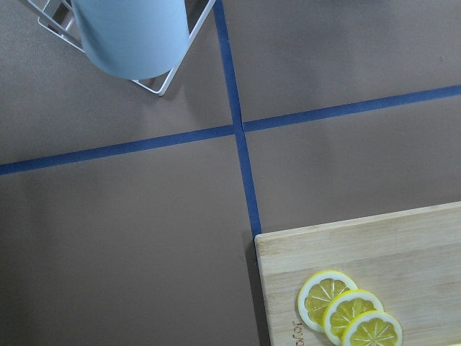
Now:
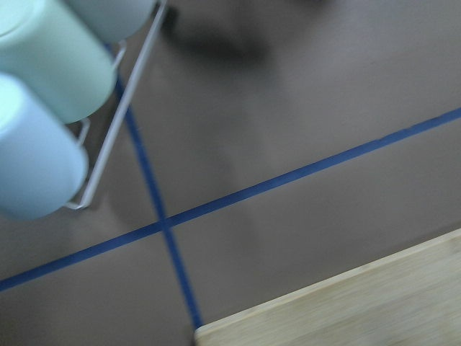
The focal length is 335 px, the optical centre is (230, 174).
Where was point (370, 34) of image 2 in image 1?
out of view
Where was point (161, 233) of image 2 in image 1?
[234, 136]
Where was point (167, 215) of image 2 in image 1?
[242, 119]
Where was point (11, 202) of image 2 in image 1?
[125, 48]
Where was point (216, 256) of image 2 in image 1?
[285, 170]
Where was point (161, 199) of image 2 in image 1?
[240, 102]
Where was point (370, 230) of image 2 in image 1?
[445, 172]
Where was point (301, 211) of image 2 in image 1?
[380, 141]
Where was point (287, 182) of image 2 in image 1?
[372, 109]
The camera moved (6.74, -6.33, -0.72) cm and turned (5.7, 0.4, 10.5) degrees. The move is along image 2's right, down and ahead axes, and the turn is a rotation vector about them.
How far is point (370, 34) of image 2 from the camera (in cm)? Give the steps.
In image 1: out of view, so can't triangulate
Depth by eye: about 35.8 cm
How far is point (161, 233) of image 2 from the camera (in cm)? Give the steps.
In image 1: (234, 136)
Lens distortion: small
Without the rotation = (234, 136) rotated by (-5.7, -0.4, -10.5) degrees = (228, 169)
Disparity in x = 228 - 161 = 67 px
Pixels from centre = 228 - 230 = -2 px
Depth = (focal length * move right - pixels from centre * move ahead) / disparity = (335 * 6.74 - (-2) * (-0.72)) / 67 = (2257.9 - 1.44) / 67 = 2256.46 / 67 = 33.7 cm
